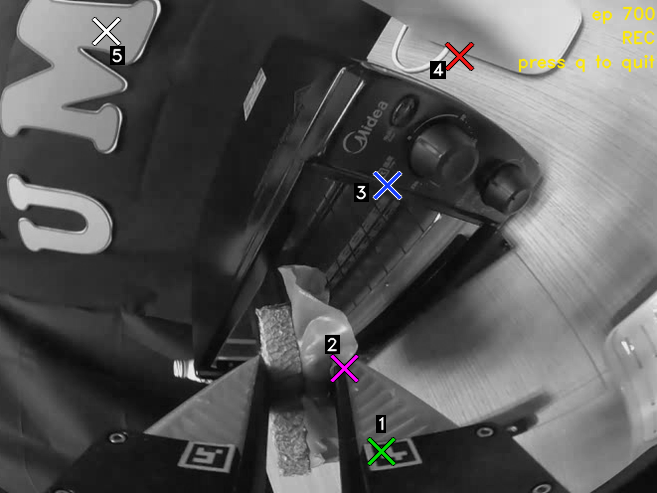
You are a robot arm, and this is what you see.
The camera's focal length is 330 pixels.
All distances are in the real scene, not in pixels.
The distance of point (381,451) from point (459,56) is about 15.9 inches.
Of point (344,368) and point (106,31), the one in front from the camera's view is point (344,368).
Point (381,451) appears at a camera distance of 2.6 inches.
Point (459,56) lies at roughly 11.4 inches from the camera.
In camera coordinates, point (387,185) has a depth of 6.3 inches.
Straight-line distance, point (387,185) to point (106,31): 22.5 inches.
